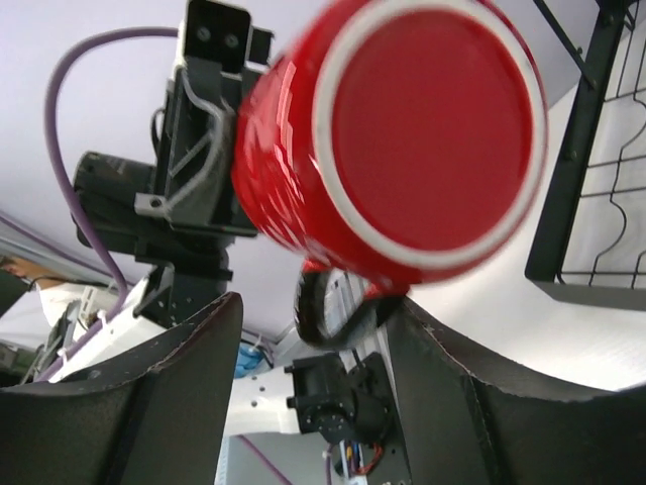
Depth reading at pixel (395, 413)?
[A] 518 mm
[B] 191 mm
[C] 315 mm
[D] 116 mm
A

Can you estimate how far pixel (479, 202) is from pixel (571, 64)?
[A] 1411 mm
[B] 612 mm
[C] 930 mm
B

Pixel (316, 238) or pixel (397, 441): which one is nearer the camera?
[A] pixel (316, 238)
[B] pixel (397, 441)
A

